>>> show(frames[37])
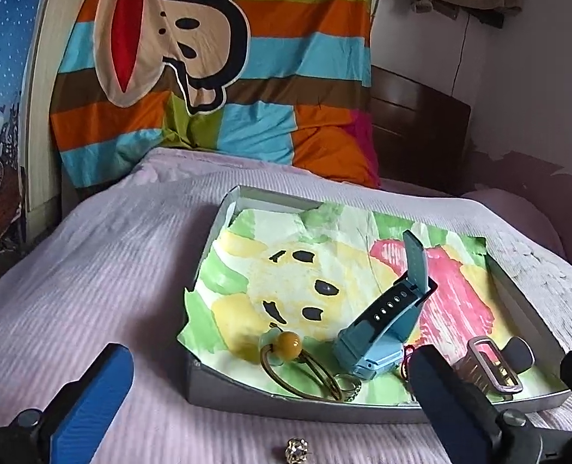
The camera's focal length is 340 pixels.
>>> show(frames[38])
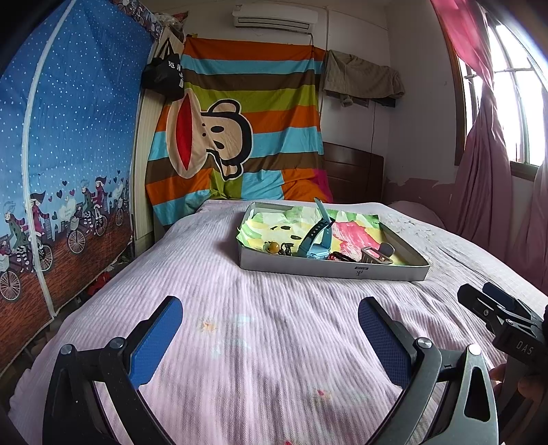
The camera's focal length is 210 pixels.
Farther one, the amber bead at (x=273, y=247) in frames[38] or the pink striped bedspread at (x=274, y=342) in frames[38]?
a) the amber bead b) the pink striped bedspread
a) the amber bead
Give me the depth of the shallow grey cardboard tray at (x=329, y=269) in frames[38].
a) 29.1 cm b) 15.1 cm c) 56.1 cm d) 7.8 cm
a) 29.1 cm
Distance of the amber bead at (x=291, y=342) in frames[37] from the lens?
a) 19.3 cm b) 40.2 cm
a) 19.3 cm
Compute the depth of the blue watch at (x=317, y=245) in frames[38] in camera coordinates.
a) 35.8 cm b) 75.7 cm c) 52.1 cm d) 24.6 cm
a) 35.8 cm
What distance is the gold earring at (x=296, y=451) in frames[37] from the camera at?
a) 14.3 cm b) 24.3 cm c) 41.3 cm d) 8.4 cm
a) 14.3 cm
